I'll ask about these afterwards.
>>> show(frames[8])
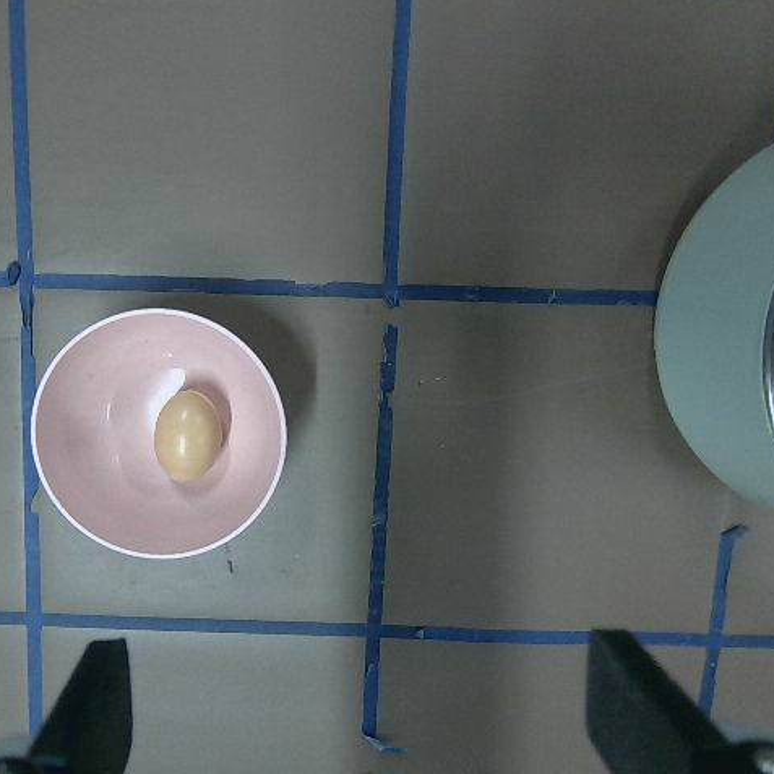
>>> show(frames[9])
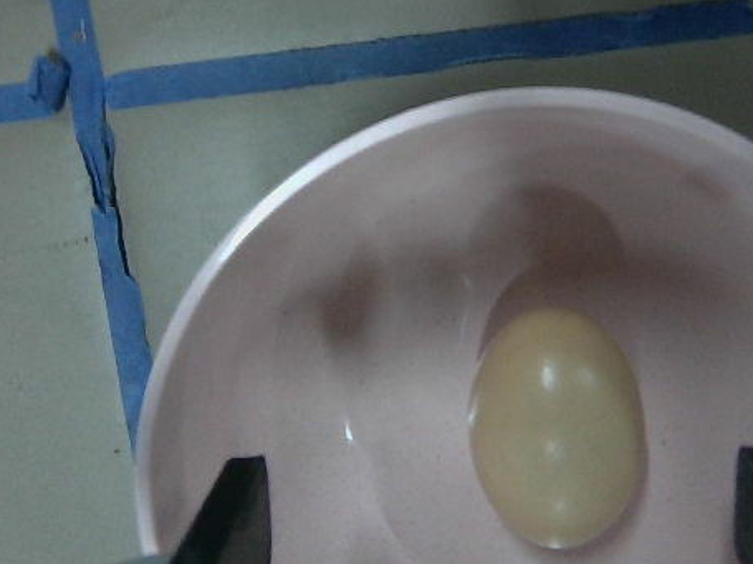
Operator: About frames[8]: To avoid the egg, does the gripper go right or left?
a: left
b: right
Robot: b: right
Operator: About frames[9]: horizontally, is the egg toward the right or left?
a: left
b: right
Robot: b: right
